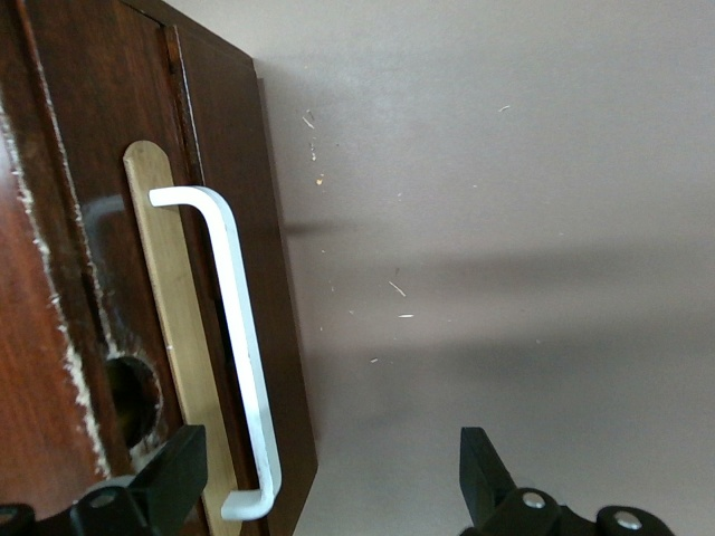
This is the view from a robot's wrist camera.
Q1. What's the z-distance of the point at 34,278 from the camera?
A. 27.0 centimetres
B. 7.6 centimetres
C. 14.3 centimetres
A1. C.

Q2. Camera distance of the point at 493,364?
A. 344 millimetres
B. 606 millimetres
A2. A.

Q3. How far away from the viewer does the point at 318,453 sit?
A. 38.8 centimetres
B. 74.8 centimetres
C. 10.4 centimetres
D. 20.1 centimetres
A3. A.

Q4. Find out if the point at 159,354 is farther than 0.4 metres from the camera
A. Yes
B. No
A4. B.

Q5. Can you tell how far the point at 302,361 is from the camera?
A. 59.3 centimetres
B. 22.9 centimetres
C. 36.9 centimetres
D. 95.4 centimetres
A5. C.

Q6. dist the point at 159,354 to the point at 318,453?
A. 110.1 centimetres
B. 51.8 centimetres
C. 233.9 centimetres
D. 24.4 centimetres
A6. D.

